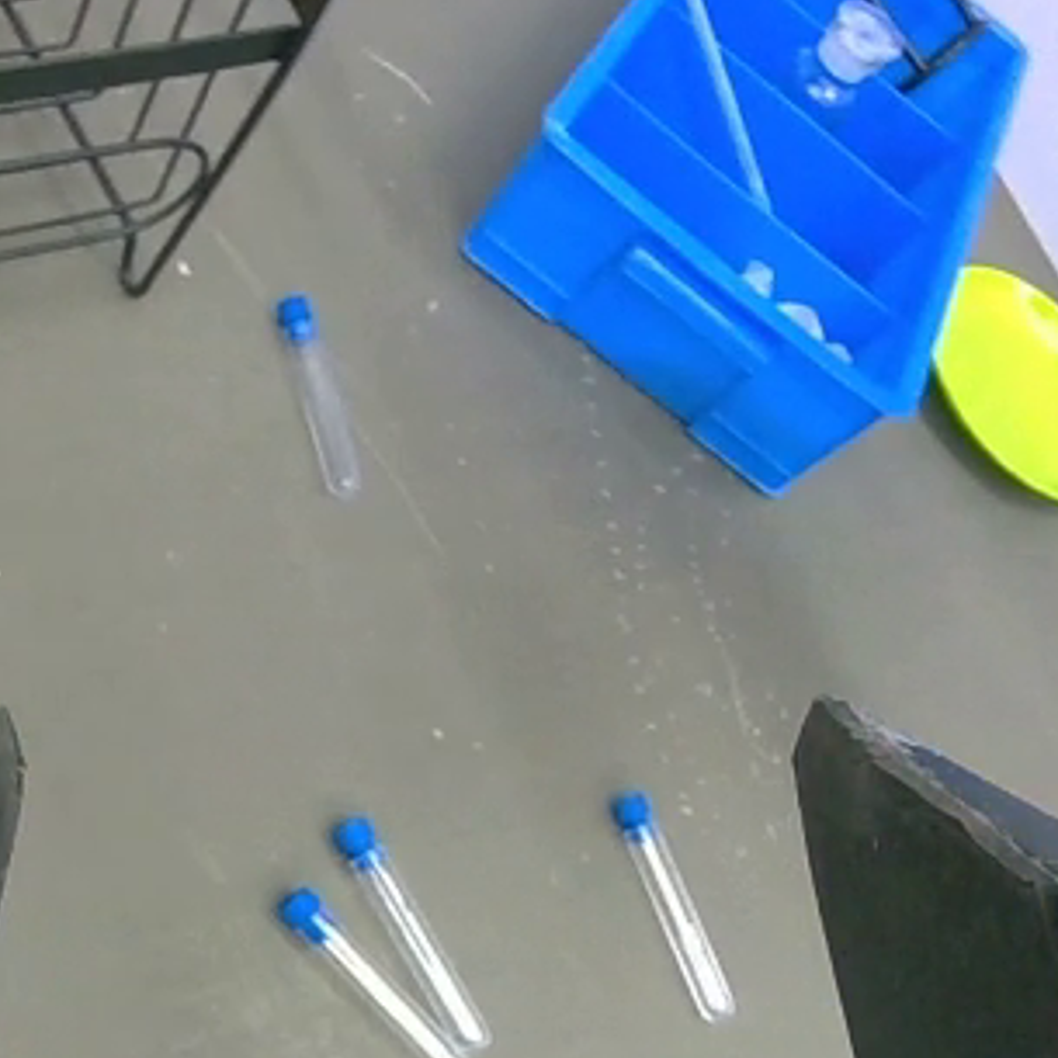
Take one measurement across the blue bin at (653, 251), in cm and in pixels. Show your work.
Physical size ~ 19.6 cm
Edge pixels: (605, 35), (946, 297)
Size in the image = sqrt((946 - 605)**2 + (297 - 35)**2) = 430 px
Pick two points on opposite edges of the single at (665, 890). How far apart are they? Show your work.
Physical size ~ 9.0 cm
Edge pixels: (622, 792), (721, 1018)
Size in the image = sqrt((721 - 622)**2 + (1018 - 792)**2) = 247 px
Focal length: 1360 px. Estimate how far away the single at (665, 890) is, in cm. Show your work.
Distance = focal length * physical size / size in the image = 1360 * 9.0 / 247 = 49.6 cm
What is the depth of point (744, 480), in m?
0.633
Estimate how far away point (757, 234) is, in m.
0.634
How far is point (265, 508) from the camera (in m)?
0.510
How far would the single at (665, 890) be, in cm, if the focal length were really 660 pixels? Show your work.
Distance = focal length * physical size / size in the image = 660 * 9.0 / 247 = 24.0 cm
